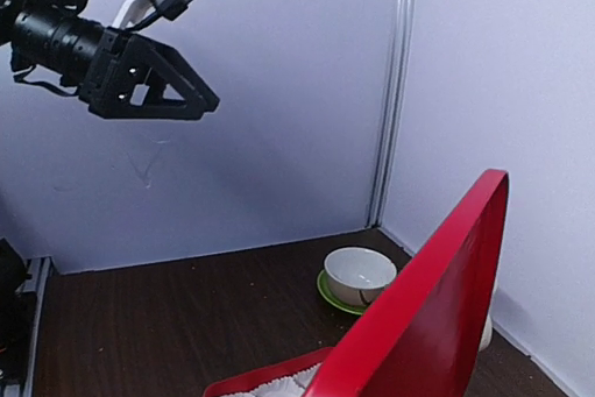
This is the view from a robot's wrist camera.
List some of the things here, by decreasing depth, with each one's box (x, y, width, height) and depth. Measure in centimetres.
green plate: [317, 270, 50, 46], 64.5 cm
white bowl: [324, 247, 73, 59], 63.7 cm

